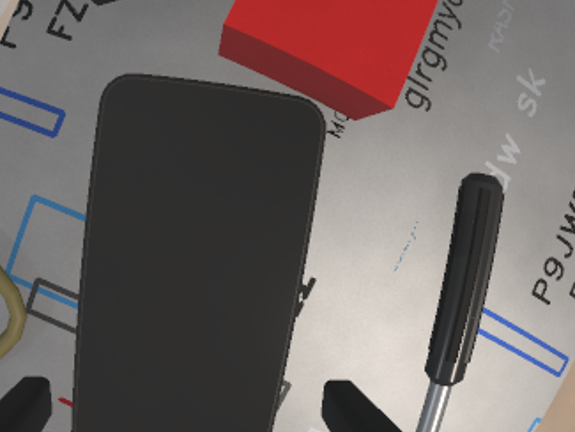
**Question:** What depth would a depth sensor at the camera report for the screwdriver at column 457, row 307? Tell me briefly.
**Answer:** About 160 millimeters from the camera.

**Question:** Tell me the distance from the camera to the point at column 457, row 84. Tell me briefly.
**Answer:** Around 169 millimeters.

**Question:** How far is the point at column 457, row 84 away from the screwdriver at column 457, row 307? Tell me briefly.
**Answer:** I get 76 millimeters.

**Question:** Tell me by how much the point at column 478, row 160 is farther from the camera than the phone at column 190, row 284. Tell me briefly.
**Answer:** 23 millimeters.

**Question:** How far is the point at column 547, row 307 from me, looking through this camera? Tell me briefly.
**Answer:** It's about 183 millimeters away.

